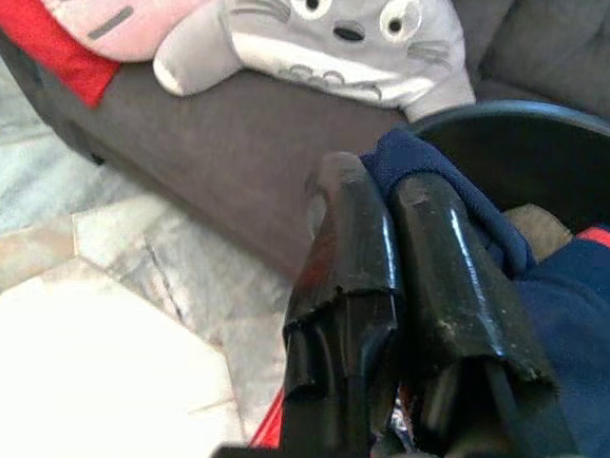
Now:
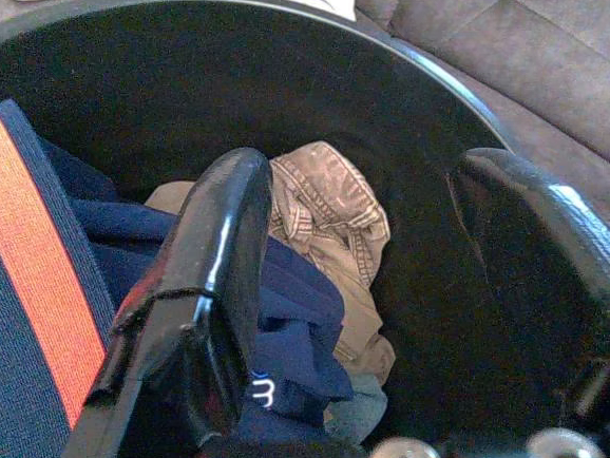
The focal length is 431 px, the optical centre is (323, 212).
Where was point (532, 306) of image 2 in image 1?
on the gripper
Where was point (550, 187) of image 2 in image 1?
on the gripper
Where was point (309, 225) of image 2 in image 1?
hidden
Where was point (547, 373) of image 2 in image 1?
on the gripper
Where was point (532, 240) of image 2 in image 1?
on the gripper
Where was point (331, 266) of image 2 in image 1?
hidden
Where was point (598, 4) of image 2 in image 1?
out of view
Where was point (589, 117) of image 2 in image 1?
out of view
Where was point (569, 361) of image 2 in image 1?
on the gripper
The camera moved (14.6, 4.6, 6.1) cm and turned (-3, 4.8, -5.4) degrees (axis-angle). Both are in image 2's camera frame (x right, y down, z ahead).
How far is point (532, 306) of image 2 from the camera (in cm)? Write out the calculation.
Match in image 1: it moves with the camera, so can't triangulate
Estimated depth: about 7.0 cm
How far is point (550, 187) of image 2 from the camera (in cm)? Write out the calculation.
Match in image 1: it moves with the camera, so can't triangulate
Estimated depth: about 7.2 cm
